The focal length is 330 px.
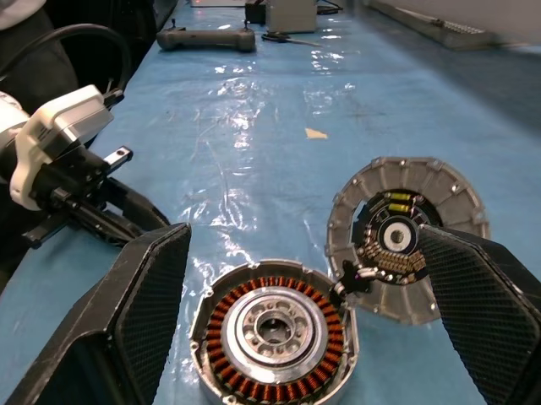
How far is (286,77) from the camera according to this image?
590 mm

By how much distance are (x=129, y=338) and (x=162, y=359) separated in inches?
0.70

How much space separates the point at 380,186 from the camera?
0.197 meters

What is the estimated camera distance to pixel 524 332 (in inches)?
2.44

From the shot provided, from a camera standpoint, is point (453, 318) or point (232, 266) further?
point (232, 266)

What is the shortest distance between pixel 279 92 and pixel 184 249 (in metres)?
0.482

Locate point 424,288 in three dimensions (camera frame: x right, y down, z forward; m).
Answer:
(0.078, 0.043, 0.169)

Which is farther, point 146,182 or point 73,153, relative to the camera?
point 146,182

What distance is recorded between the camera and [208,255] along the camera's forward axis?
0.273 meters

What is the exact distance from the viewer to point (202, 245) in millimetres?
282

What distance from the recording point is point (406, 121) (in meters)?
0.455

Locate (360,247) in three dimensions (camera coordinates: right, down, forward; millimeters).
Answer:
(55, 26, 204)

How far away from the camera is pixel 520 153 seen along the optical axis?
0.384 meters

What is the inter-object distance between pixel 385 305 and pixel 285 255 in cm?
10.4

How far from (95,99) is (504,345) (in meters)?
0.254

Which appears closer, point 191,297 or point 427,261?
point 427,261

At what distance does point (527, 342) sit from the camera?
62 millimetres

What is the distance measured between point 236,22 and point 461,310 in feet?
3.393

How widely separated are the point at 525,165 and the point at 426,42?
529 millimetres

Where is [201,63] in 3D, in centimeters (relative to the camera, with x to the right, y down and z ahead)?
(-13.6, -27.9, 65.4)

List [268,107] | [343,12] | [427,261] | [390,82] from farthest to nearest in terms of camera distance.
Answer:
[343,12], [390,82], [268,107], [427,261]

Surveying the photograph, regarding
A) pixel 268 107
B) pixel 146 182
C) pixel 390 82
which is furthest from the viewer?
pixel 390 82

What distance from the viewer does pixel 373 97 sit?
519 mm
